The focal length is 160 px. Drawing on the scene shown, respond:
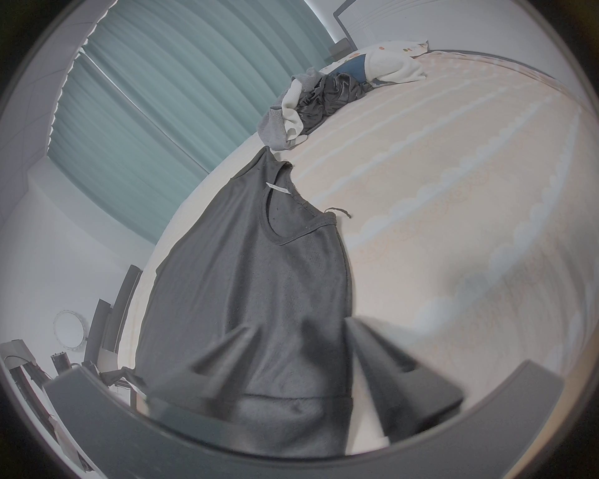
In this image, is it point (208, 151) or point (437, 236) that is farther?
point (208, 151)

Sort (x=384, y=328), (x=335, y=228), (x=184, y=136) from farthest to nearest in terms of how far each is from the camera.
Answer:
(x=184, y=136) → (x=335, y=228) → (x=384, y=328)

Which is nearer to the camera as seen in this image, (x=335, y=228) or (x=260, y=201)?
(x=335, y=228)

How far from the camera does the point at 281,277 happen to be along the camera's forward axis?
0.510 feet

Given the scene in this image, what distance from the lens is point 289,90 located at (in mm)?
291

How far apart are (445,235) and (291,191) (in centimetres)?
18.1

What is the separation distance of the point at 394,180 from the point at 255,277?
0.174 meters

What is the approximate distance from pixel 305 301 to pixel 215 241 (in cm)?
23.3

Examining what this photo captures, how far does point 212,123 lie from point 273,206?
1.585m

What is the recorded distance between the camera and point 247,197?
0.961 ft

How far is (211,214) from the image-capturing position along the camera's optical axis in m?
0.391

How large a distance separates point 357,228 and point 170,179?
2089 mm

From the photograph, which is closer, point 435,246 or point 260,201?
point 435,246

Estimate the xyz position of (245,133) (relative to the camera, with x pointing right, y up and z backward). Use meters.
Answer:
(-0.501, 0.996, -1.320)

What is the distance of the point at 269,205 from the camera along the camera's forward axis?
0.756 ft

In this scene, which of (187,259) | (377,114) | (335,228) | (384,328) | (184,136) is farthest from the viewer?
(184,136)

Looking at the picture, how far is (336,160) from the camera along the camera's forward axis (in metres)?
0.211

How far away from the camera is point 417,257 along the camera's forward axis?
9.2 cm

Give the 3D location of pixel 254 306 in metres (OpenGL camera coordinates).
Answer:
(-0.046, -0.069, -0.156)

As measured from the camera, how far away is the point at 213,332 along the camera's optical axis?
171 mm

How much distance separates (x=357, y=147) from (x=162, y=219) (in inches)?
98.98

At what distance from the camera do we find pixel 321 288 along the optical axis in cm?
12.7

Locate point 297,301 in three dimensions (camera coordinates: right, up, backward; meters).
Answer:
(-0.001, -0.053, -0.133)
